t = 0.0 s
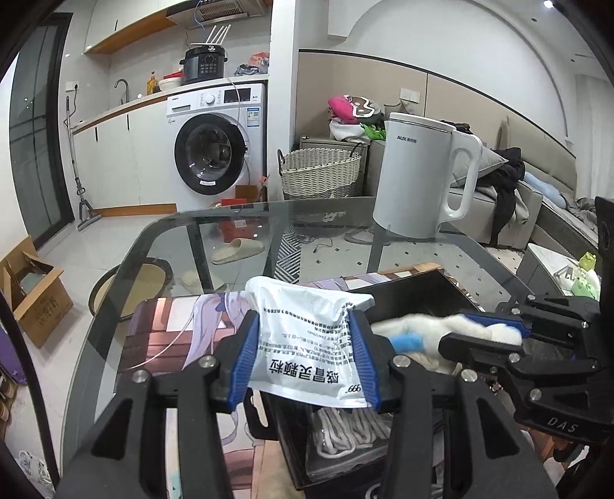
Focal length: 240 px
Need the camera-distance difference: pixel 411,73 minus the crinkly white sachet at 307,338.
121.3 cm.
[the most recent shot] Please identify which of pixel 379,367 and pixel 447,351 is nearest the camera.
Pixel 379,367.
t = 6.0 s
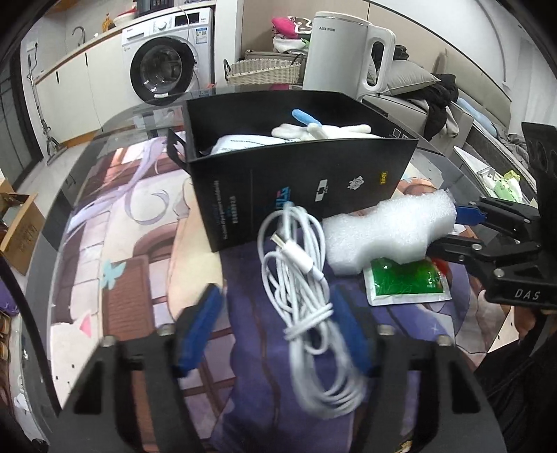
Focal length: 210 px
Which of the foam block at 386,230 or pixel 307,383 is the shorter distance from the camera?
Pixel 307,383.
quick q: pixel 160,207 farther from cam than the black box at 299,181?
Yes.
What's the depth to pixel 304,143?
10.6 cm.
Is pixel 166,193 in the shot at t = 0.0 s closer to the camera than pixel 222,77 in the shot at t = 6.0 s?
No.
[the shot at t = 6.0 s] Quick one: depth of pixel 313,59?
35.1 cm.
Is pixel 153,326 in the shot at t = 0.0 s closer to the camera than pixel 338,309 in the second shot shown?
No.
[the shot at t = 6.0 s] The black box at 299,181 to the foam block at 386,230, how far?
6.3 cm.
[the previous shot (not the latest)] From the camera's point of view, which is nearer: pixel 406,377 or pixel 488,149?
Pixel 406,377.
